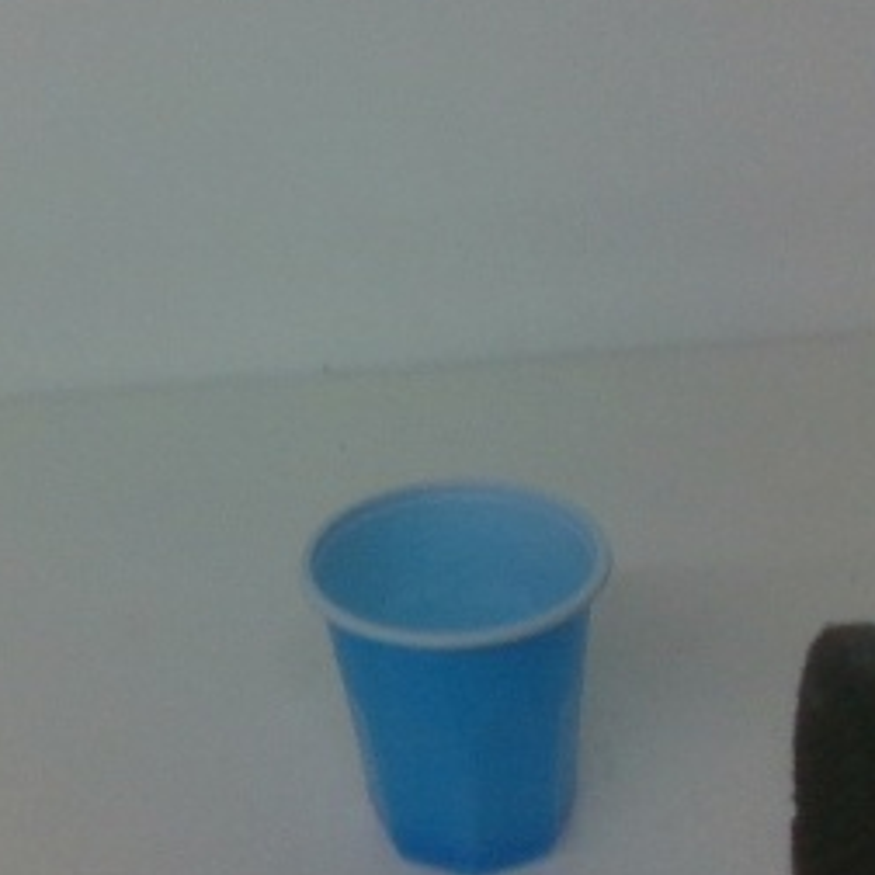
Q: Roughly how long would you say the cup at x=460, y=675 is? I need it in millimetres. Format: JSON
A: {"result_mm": 91}
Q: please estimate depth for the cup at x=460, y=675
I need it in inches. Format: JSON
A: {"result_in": 13.4}
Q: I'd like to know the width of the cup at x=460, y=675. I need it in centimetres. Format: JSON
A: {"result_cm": 5.4}
